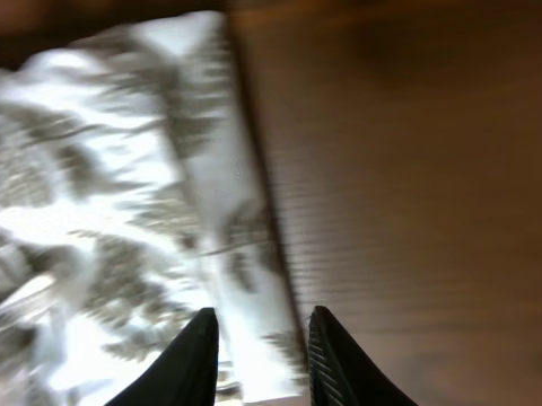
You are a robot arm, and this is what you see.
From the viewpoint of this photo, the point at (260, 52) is 6.5 inches away.
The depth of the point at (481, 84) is 6.2 inches.
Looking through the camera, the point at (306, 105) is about 6.7 inches away.
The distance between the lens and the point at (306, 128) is 6.9 inches.
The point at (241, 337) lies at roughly 7.0 inches from the camera.
